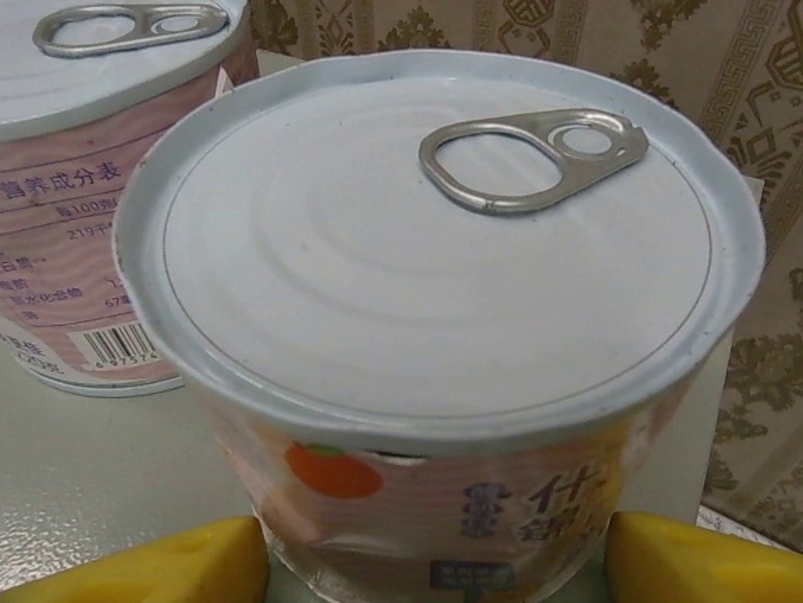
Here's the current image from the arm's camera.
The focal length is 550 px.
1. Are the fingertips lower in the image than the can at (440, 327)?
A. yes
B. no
A
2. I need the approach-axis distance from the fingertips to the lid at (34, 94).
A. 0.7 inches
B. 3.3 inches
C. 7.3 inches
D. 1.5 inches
A
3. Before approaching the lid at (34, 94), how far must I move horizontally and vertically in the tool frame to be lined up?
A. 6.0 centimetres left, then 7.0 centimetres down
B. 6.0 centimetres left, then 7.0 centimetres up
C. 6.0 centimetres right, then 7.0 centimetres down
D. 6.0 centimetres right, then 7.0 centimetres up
B
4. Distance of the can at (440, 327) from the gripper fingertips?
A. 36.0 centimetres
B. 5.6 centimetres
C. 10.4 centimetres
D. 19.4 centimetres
B
